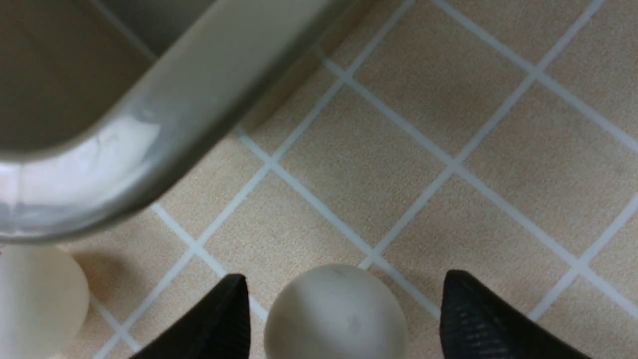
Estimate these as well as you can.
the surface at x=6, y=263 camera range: 13.3cm
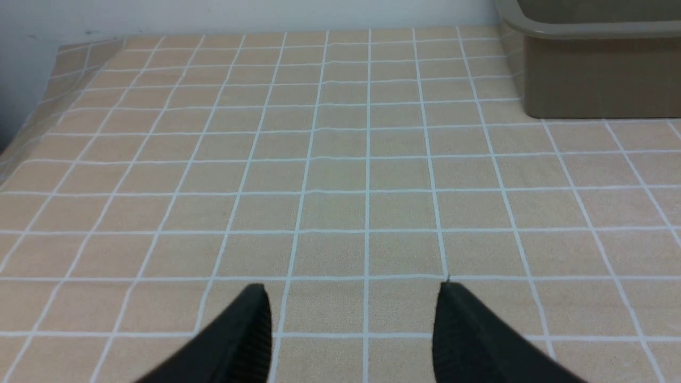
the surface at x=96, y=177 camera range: 38.1cm
